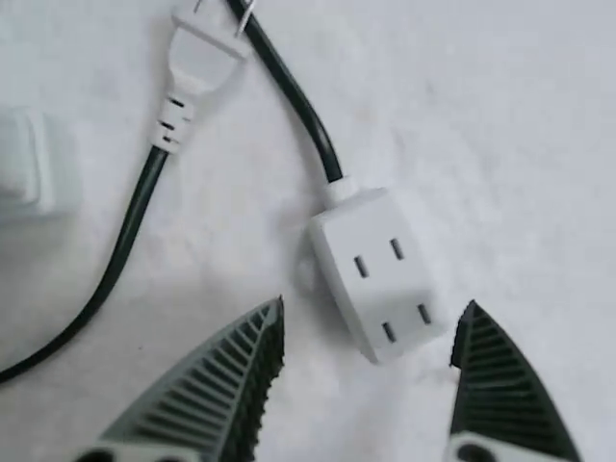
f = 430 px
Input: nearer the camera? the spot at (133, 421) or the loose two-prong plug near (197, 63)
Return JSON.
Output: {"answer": "spot at (133, 421)"}
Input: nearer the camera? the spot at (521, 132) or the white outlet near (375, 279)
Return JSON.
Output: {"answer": "white outlet near (375, 279)"}
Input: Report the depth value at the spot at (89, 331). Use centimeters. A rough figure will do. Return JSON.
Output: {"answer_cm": 14}
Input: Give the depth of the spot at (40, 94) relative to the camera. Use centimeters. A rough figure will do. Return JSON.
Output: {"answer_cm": 13}
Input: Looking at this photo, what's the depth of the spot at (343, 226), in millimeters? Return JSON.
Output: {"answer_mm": 124}
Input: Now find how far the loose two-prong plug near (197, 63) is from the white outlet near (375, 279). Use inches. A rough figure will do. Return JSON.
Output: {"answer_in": 3}
